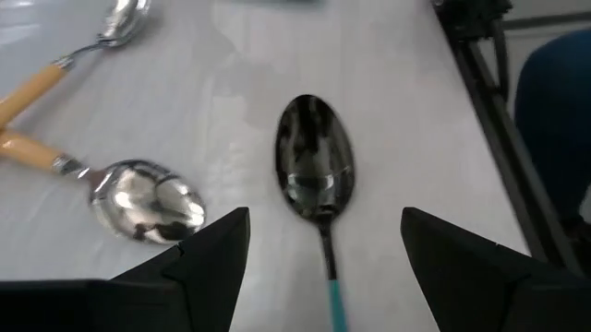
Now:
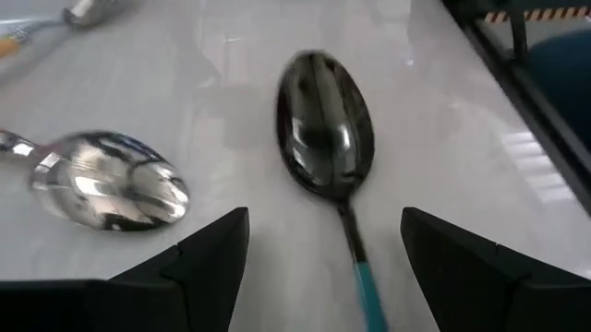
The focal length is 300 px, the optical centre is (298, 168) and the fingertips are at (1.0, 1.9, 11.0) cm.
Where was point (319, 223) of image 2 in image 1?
[304, 243]
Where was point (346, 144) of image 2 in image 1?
[328, 184]
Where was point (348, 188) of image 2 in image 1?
[328, 215]
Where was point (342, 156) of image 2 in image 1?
[324, 193]
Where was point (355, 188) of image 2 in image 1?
[335, 215]
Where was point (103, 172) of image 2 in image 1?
[136, 190]
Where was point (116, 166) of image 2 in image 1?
[146, 184]
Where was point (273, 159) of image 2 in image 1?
[271, 183]
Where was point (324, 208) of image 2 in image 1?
[308, 229]
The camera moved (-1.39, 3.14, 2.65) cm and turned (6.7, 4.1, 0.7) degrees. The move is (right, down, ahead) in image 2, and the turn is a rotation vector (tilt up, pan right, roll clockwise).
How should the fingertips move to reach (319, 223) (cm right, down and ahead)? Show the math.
Same point in image 1: (304, 243)
Lens distortion: small
Corrected for the turn = (304, 243) rotated by (-6.7, -4.1, -0.7) degrees = (283, 282)
Disparity in y = 282 − 223 = 59 px
Pixels from centre = 282 − 168 = 114 px
Depth = (focal length × move down − pixels from centre × move ahead) / disparity = (300 × 3.14 − 114 × 2.65) / 59 = (942 − 302.1) / 59 = 639.9 / 59 = 10.8 cm
Right of the camera = (x − centre x) × depth / focal length = (319 − 298) × 10.8 / 300 = 0.8 cm
Down from the camera = (y − centre y) × depth / focal length = (223 − 168) × 10.8 / 300 = 2.0 cm
From the fingertips = (right, down, depth) − fingertips = (0.8, 2.0, 10.8) − (1.0, 1.9, 11.0) = (-0.2, 0.1, -0.2) cm
Would closing now pinch that exact spot? yes
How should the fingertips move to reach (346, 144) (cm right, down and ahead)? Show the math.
Same point in image 1: (328, 184)
Lens distortion: small
Corrected for the turn = (328, 184) rotated by (-6.7, -4.1, -0.7) degrees = (307, 219)
Disparity in y = 219 − 144 = 75 px
Pixels from centre = 219 − 168 = 51 px
Depth = (focal length × move down − pixels from centre × move ahead) / disparity = (300 × 3.14 − 51 × 2.65) / 75 = (942 − 135.15) / 75 = 806.85 / 75 = 10.8 cm
Right of the camera = (x − centre x) × depth / focal length = (346 − 298) × 10.8 / 300 = 1.7 cm
Down from the camera = (y − centre y) × depth / focal length = (144 − 168) × 10.8 / 300 = -0.9 cm
From the fingertips = (right, down, depth) − fingertips = (1.7, -0.9, 10.8) − (1.0, 1.9, 11.0) = (0.7, -2.8, -0.2) cm
Would closing now pinch that exact spot? no
